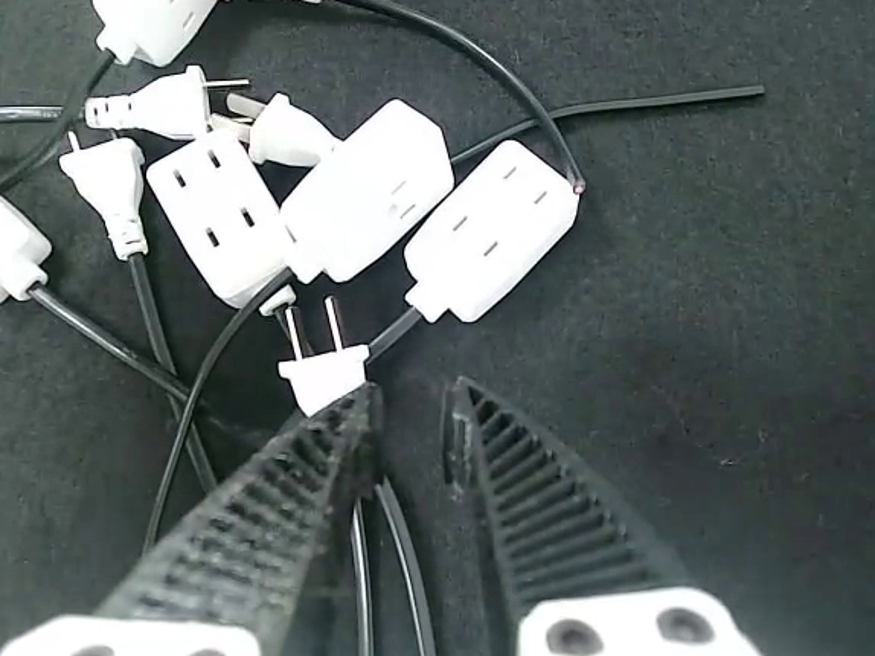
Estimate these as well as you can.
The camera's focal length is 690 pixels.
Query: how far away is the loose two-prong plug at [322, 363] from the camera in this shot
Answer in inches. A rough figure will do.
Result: 8 inches
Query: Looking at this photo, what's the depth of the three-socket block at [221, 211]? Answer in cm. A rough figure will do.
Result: 21 centimetres
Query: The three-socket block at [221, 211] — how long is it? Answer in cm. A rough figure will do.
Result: 5 centimetres
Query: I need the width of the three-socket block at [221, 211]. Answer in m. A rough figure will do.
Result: 0.03 metres
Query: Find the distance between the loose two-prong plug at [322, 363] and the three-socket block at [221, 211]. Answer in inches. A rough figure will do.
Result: 2 inches
